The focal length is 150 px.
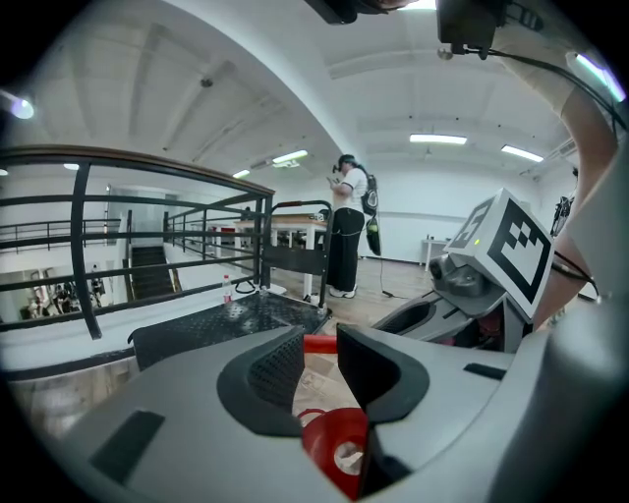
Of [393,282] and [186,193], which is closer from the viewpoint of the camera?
[393,282]

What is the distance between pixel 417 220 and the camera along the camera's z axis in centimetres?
385.1

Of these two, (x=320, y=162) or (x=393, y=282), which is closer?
(x=393, y=282)

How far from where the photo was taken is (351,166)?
140.9cm

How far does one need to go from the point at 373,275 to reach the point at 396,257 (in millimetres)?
2175

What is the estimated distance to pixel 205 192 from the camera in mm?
4972

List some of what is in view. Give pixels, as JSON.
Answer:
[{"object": "red cap", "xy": [335, 447]}]

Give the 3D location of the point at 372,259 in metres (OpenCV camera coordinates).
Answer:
(1.588, 0.236, 4.385)

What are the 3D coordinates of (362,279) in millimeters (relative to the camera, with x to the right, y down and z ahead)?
(647, 429, 2259)

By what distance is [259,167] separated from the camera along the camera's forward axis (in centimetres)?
432.0

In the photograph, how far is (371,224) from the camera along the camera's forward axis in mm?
1402

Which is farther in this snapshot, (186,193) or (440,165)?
(186,193)

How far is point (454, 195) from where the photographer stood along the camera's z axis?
3255 mm

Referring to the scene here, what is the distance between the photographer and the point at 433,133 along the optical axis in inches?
92.80

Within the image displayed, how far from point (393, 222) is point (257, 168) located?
4.68m

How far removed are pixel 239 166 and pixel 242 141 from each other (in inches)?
66.43

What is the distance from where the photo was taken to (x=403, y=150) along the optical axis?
11.066 ft

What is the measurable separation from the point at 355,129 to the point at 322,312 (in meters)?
3.90
